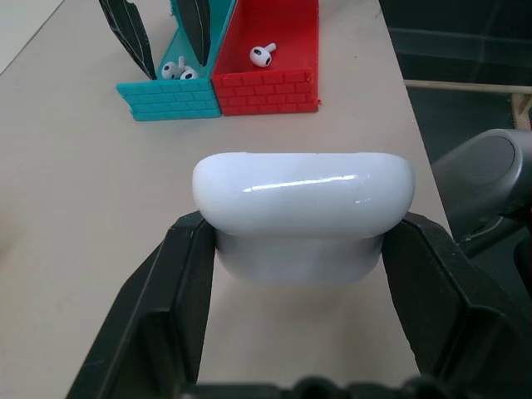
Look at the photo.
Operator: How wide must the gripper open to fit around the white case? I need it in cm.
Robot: 4.7
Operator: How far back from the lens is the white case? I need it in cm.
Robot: 7.3
